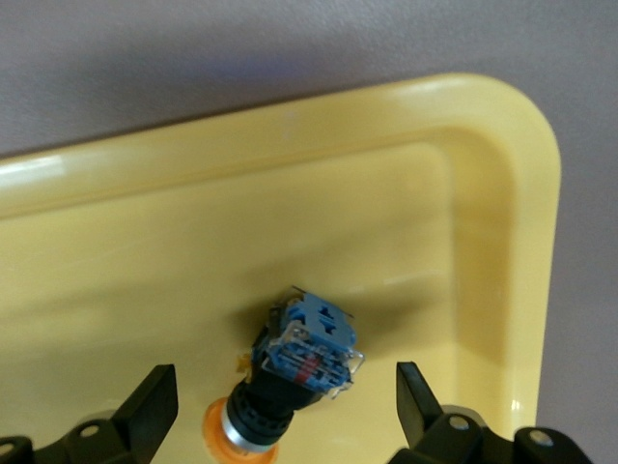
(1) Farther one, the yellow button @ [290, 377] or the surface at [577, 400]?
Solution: The surface at [577, 400].
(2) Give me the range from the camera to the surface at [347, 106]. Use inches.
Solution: 4.3 inches.
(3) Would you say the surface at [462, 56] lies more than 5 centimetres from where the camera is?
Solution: Yep.
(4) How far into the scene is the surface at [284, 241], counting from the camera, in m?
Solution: 0.151 metres.
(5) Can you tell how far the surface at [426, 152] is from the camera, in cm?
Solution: 13.6 centimetres.
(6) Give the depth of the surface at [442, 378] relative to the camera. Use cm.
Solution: 18.3 centimetres.
